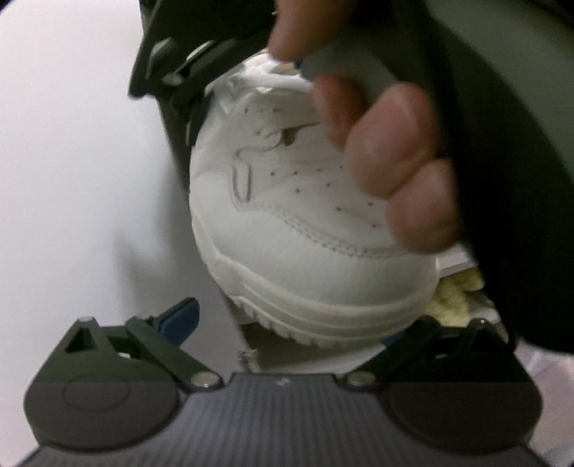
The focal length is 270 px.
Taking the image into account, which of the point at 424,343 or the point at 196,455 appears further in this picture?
the point at 424,343

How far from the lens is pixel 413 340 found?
77mm

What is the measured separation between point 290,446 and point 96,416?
0.137 ft

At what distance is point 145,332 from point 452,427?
0.10m

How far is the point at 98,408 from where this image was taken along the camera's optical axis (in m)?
0.04

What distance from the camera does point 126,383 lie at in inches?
2.04

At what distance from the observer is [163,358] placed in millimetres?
68

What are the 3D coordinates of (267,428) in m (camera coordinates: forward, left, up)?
(0.044, 0.003, -0.037)

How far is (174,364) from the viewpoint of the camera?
0.07 metres

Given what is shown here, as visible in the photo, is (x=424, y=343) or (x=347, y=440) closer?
(x=347, y=440)

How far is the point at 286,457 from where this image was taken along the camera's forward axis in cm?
3.6

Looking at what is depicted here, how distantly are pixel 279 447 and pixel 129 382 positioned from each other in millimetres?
41

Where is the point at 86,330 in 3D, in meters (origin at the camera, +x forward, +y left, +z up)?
(0.075, 0.073, -0.034)

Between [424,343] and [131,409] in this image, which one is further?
[424,343]

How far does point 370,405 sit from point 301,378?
0.060 ft

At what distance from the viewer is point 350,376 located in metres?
0.06

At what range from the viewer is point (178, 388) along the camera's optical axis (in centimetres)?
5.6

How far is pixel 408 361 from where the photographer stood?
67 millimetres

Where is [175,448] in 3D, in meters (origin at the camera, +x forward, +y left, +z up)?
(0.035, 0.020, -0.039)

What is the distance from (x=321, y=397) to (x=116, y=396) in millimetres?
48

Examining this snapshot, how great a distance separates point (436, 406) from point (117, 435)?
6.7 cm
